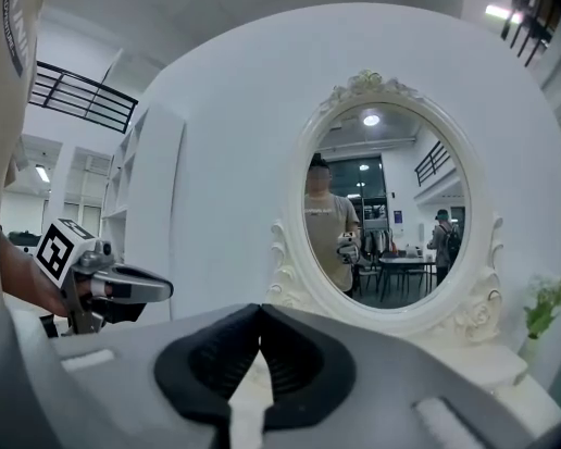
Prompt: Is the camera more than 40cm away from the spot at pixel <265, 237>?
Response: Yes

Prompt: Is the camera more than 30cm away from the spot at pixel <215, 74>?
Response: Yes

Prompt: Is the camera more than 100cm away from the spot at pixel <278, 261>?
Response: No

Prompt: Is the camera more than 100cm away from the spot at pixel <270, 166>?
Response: No

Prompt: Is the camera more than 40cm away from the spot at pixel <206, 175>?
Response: Yes

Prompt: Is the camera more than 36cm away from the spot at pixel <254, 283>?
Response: Yes

